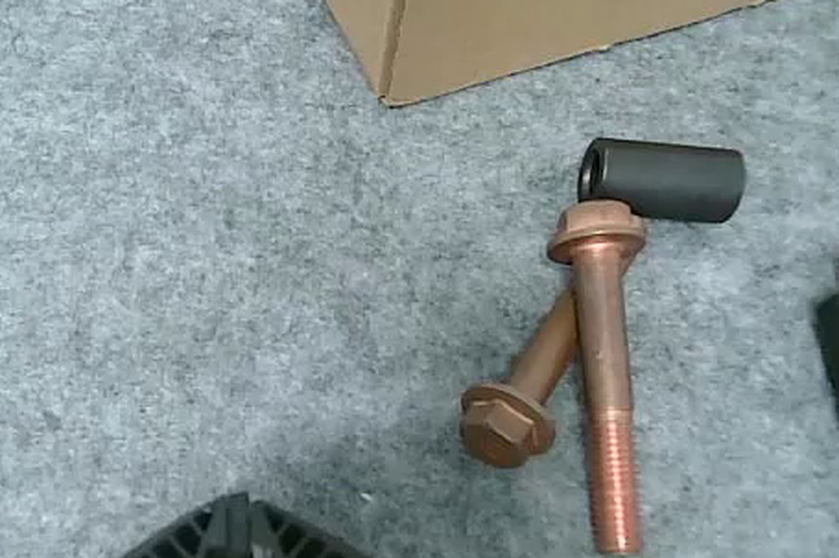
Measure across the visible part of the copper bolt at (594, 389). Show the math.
Physical span ≈ 7.1 cm
Opposite edges: (593, 527), (597, 201)
Apparent span = √((597 - 593)² + (527 - 201)²) = 326 px
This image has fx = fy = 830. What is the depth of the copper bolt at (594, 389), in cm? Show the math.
Distance = focal length · physical span / apparent span = 830 · 7.1 / 326 = 18.1 cm
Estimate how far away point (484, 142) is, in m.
0.219
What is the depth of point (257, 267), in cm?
19.9
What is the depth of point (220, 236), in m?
0.202
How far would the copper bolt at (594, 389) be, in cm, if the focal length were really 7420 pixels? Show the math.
Distance = focal length · physical span / apparent span = 7420 · 7.1 / 326 = 161.6 cm
